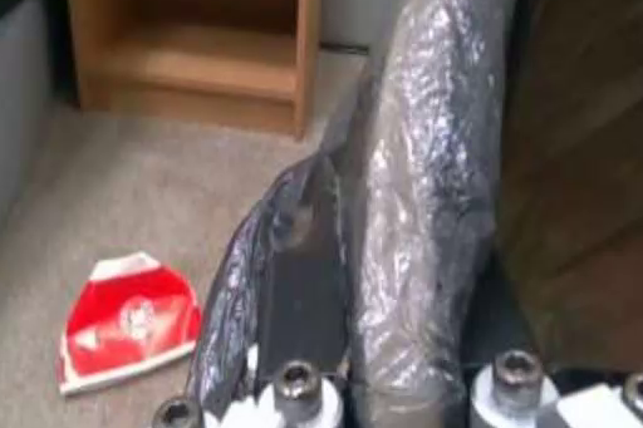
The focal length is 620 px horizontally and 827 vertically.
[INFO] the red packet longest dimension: 14.6 cm
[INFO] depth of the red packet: 68.9 cm
